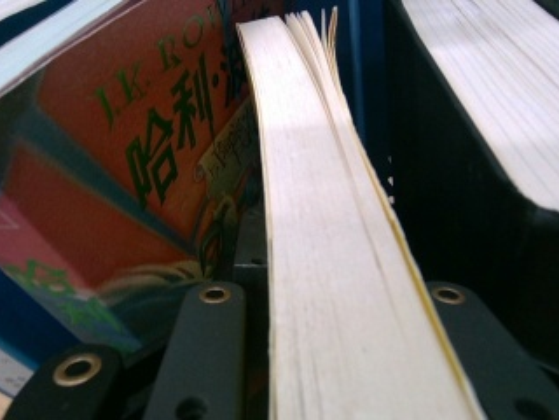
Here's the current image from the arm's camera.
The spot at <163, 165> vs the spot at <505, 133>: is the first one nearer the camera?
No.
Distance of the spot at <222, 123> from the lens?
Approximately 5.5 inches.
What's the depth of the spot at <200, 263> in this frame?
Approximately 4.7 inches.
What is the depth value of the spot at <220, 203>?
Approximately 5.6 inches.
